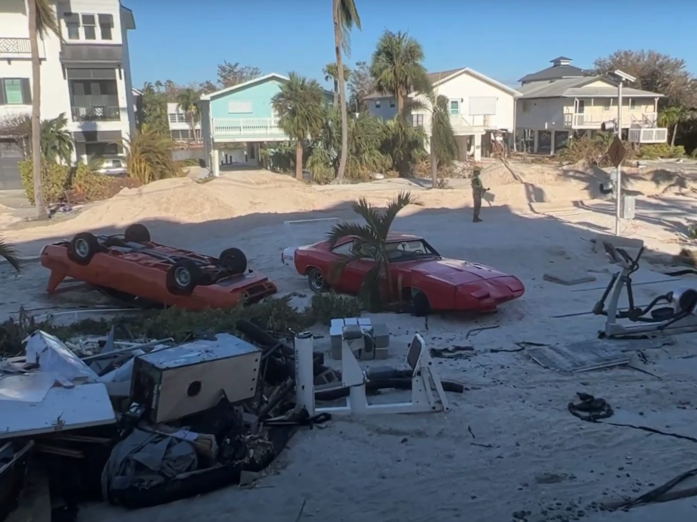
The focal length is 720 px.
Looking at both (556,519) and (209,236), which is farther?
(209,236)

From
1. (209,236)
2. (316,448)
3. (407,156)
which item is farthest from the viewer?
(407,156)

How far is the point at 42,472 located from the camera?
521cm

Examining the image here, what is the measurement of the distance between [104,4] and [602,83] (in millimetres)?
34654

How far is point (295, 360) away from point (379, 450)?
4.17 ft

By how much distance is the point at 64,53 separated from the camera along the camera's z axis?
35.2 m

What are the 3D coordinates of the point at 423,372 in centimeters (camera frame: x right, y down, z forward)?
(68, 100, 645)

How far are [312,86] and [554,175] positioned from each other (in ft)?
39.9

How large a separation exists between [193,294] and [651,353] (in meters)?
6.47

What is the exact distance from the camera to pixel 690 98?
188 ft

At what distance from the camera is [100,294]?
42.6 feet

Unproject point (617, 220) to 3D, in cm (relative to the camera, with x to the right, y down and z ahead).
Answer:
(625, -93, 1643)

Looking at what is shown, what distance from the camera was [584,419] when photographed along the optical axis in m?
6.33

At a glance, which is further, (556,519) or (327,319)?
(327,319)

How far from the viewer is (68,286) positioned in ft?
44.1

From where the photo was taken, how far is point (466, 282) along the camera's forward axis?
963 cm

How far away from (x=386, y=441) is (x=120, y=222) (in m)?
17.1

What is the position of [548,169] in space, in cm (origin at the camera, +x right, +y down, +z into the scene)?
(967, -443, 3453)

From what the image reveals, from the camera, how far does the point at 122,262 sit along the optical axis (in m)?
11.7

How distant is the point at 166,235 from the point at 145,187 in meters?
7.39

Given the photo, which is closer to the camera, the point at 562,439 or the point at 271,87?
the point at 562,439

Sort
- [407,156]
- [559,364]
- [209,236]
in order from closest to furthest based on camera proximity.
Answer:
1. [559,364]
2. [209,236]
3. [407,156]

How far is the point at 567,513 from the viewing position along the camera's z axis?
4.85 metres
